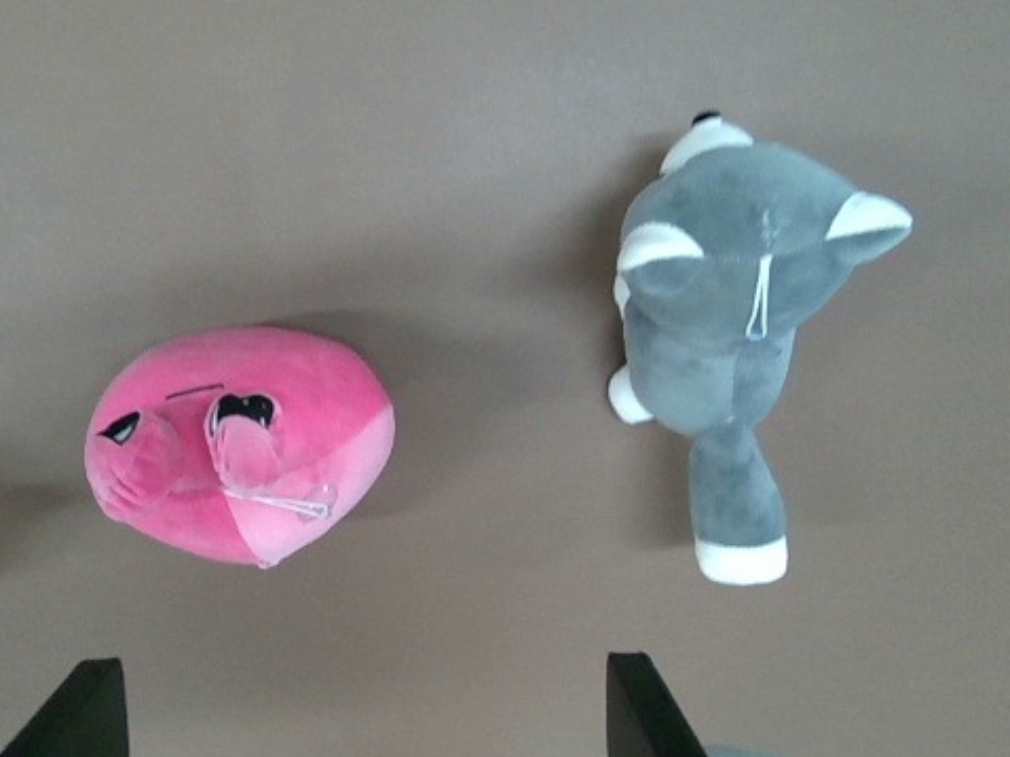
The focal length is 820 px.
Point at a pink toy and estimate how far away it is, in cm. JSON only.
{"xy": [239, 438], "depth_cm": 39.6}
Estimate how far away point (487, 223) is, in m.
0.55
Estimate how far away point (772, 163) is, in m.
0.40
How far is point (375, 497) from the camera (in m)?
0.60
